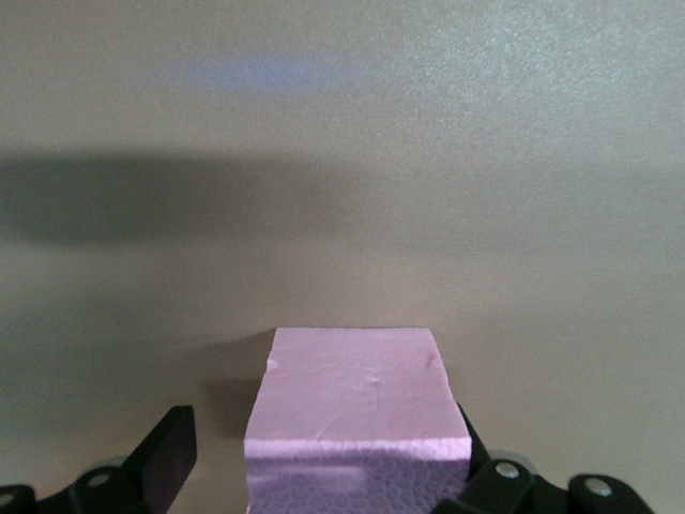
Quick one: depth of the pale pink foam cube at (353, 419)? Use a full sentence.
Along the camera's viewing axis, the pale pink foam cube at (353, 419) is 11.5 centimeters out.
What depth would a depth sensor at the camera report for pixel (206, 318)? Use a full sentence.
The distance from the camera to pixel (206, 318) is 15.6 centimeters.
Find the depth of pixel (643, 456). Use a full sentence.
From the lens, pixel (643, 456) is about 18.1 centimeters away.
How far into the scene is pixel (578, 301), counting from the camera? Use a full sentence.
From where the picture was taken, pixel (578, 301) is about 15.7 centimeters away.
Give the 3D distance separating the pale pink foam cube at (353, 419) and pixel (532, 371). Use a full sentence.
The distance of the pale pink foam cube at (353, 419) from pixel (532, 371) is about 8.9 centimeters.
What is the distance between the camera and pixel (382, 75)? Use a full sentence.
From the viewpoint of this photo, pixel (382, 75) is 13.1 centimeters away.
Need depth of pixel (397, 384) from the camera. Use a full sentence.
The picture puts pixel (397, 384) at a depth of 12.9 centimeters.
